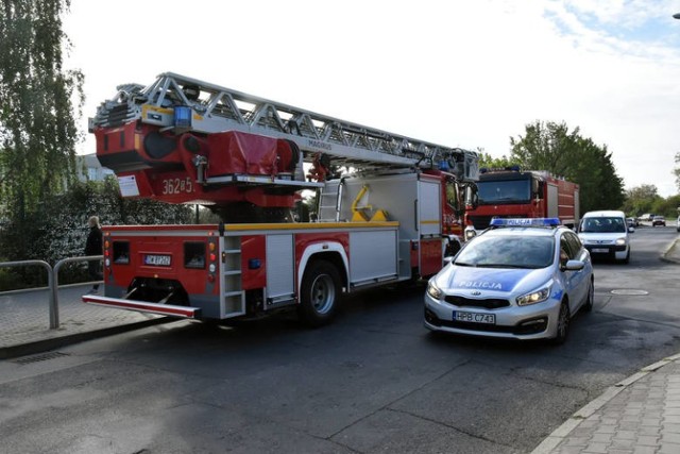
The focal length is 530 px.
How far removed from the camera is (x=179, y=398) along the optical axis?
16.6ft

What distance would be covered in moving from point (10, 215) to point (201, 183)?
9.03m

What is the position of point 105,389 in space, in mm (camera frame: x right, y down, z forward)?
(-2378, 1650, 5391)

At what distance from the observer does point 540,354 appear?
640 centimetres

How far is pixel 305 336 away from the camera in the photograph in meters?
7.59

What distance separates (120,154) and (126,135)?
0.32m

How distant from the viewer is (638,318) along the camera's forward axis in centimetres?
862

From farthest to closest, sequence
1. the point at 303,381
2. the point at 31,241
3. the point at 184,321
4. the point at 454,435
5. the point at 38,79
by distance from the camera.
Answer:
the point at 38,79, the point at 31,241, the point at 184,321, the point at 303,381, the point at 454,435

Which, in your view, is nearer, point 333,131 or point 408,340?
point 408,340

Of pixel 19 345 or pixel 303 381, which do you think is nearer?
pixel 303 381

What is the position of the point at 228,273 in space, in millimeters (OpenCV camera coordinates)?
(-1377, 580, 6586)

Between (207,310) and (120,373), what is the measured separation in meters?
1.21

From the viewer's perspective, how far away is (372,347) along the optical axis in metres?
6.90

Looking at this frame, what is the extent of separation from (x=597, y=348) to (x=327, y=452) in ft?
14.7

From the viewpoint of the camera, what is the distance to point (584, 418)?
13.8 ft

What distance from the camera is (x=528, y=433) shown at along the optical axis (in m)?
4.15

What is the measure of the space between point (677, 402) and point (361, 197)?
26.4ft

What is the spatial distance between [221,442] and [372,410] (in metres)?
1.32

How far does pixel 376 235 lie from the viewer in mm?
9625

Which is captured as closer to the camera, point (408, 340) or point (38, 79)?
point (408, 340)

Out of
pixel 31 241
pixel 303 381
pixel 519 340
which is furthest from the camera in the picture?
pixel 31 241

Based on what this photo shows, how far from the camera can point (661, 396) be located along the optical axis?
15.1ft

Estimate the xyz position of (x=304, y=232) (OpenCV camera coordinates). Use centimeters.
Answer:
(-52, 8, 775)
